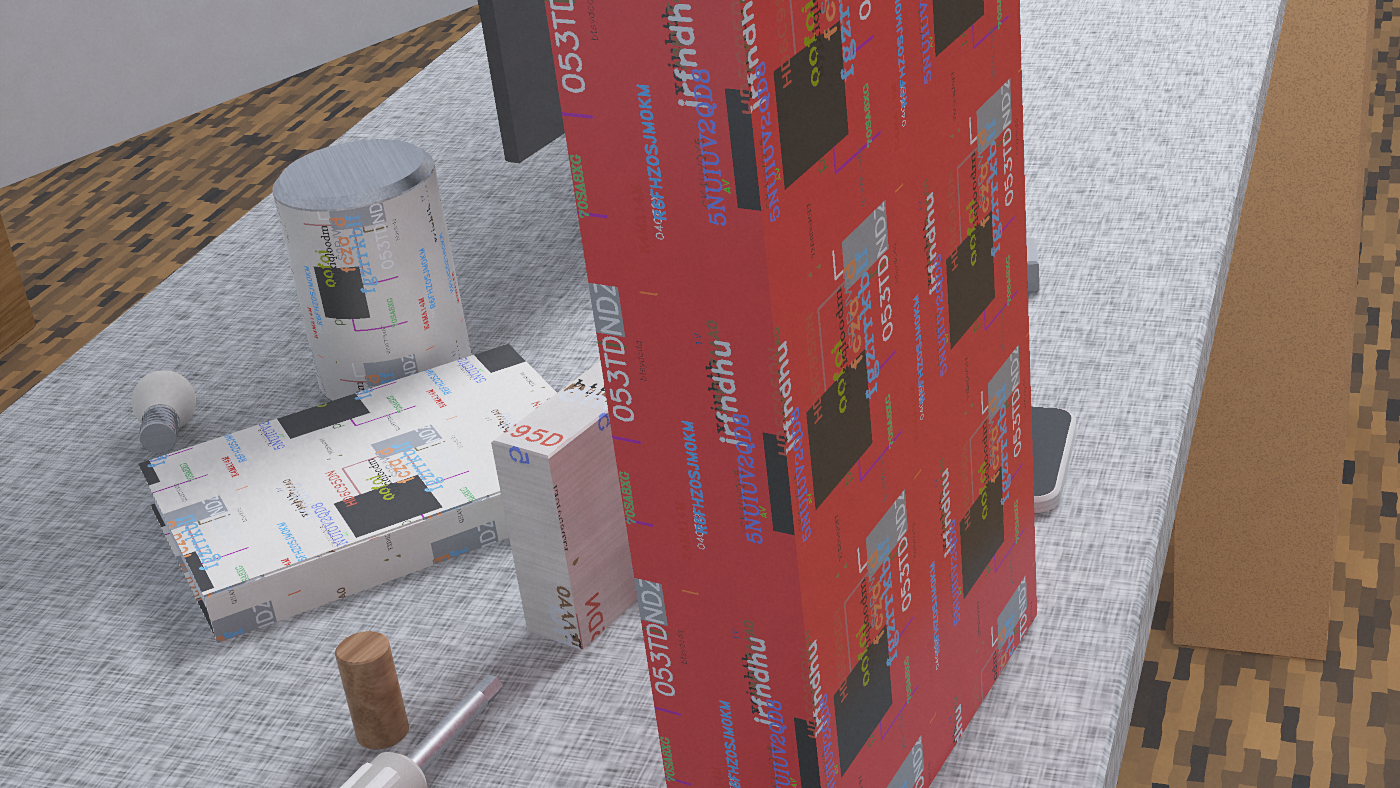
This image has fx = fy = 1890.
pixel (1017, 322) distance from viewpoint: 62.6 cm
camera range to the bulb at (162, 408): 86.7 cm
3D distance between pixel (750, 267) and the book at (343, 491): 36.6 cm
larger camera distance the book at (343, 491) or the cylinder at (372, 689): the book
